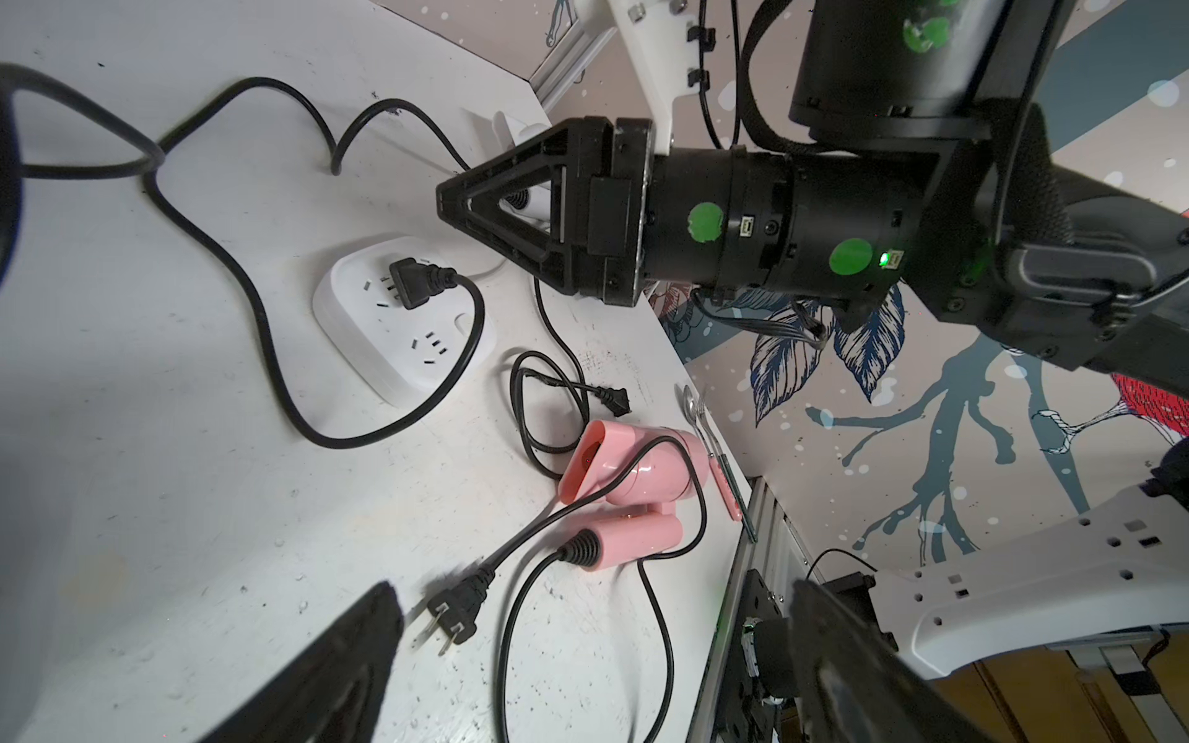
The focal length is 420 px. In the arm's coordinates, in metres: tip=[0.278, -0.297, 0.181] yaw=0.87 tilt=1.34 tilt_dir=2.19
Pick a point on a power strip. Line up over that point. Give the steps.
Power strip: pixel (402, 347)
Where the gripper would land: (307, 687)
Error right in the picture: about -0.027 m (as if seen from straight overhead; perspective puts the point's pixel right of the landing spot)
Error up in the picture: about 0.151 m
Picture right, in the arm's axes = (cos(yaw), sin(yaw)) = (cos(0.87), sin(0.87)) = (0.645, 0.764)
Picture up, in the arm's axes = (-sin(yaw), cos(yaw)) = (-0.764, 0.645)
Move = error right * picture right + error up * picture up = -0.027 * (0.645, 0.764) + 0.151 * (-0.764, 0.645) = (-0.133, 0.077) m
Goal = tip + move = (0.278, -0.297) + (-0.133, 0.077) = (0.145, -0.220) m
Length of the move = sqrt((-0.133)^2 + 0.077^2) = 0.154 m
Lined up before moving (within 0.02 m)? 0.154 >= 0.02, so no
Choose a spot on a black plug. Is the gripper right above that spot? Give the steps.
Black plug: pixel (418, 282)
Where the gripper would land: (307, 687)
Error right in the picture: about -0.037 m (as if seen from straight overhead; perspective puts the point's pixel right of the landing spot)
Error up in the picture: about 0.182 m
Picture right, in the arm's axes = (cos(yaw), sin(yaw)) = (cos(0.87), sin(0.87)) = (0.645, 0.764)
Picture up, in the arm's axes = (-sin(yaw), cos(yaw)) = (-0.764, 0.645)
Move = error right * picture right + error up * picture up = -0.037 * (0.645, 0.764) + 0.182 * (-0.764, 0.645) = (-0.163, 0.089) m
Goal = tip + move = (0.278, -0.297) + (-0.163, 0.089) = (0.115, -0.208) m
Length of the move = sqrt((-0.163)^2 + 0.089^2) = 0.186 m
Lined up (within 0.02 m)? 0.186 >= 0.02, so no
